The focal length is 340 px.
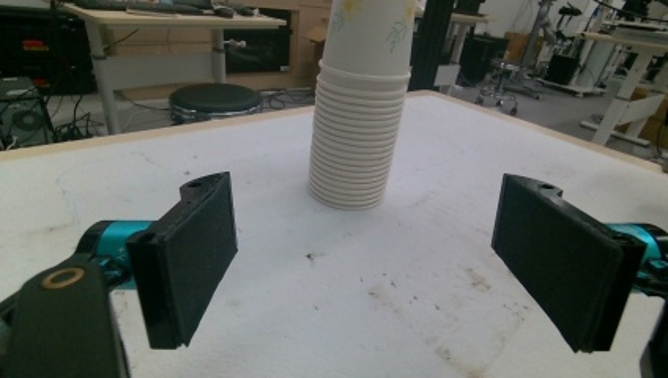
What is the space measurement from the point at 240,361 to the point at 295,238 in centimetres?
10.0

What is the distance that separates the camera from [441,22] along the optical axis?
129.0 cm

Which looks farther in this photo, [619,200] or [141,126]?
[141,126]

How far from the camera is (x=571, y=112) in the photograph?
3336mm

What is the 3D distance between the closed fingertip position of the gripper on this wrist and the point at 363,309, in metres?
0.11

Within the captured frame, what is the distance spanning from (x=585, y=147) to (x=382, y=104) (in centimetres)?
45.5

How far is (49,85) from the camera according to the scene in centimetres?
208.2

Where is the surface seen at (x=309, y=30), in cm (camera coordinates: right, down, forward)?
(-19.7, -127.0, 273.8)

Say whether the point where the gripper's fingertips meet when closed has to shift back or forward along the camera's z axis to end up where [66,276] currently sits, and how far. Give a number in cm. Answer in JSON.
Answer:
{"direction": "back", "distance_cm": 5.4}

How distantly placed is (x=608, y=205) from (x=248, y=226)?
0.36 metres

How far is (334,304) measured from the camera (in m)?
0.20

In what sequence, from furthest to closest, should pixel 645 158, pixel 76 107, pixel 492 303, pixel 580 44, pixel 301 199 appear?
pixel 580 44 → pixel 645 158 → pixel 76 107 → pixel 301 199 → pixel 492 303

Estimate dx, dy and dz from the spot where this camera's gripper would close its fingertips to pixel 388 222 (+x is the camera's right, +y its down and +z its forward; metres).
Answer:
(0.035, 0.021, 0.170)

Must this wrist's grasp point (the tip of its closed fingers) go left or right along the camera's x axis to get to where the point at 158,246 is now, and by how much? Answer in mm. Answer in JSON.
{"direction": "left", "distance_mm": 42}

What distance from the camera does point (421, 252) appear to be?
25.5 cm

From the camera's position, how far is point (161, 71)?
5.491ft

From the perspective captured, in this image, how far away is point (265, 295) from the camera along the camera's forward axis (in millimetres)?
205

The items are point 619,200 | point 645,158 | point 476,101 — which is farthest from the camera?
point 476,101

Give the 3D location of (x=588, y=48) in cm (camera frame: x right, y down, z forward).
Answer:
(313.3, -173.6, 417.8)

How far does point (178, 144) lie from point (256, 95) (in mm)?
926

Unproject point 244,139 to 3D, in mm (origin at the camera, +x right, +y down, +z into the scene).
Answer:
(-103, -57, 396)

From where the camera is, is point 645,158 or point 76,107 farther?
point 645,158

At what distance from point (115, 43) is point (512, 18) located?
4584mm

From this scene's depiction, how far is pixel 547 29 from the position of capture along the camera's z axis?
13.591 ft

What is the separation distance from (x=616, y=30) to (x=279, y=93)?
6.882 ft

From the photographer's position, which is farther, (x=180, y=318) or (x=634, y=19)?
(x=634, y=19)

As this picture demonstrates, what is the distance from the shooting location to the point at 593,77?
4.32 metres
